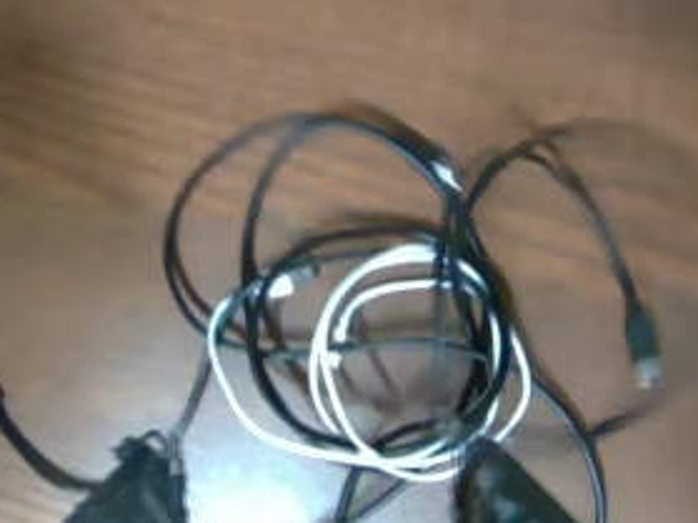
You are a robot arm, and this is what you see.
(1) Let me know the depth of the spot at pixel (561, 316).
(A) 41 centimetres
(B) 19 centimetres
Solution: (A) 41 centimetres
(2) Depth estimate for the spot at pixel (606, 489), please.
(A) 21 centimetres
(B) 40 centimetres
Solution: (B) 40 centimetres
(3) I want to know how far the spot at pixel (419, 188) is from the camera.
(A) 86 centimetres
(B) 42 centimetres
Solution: (B) 42 centimetres
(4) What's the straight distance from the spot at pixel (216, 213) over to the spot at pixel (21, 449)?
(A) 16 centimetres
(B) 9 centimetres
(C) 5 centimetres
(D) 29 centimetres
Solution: (A) 16 centimetres
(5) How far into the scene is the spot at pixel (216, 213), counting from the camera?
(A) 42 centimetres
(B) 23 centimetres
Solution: (A) 42 centimetres
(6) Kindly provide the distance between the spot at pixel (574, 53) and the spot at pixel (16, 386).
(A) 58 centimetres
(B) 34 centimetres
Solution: (B) 34 centimetres
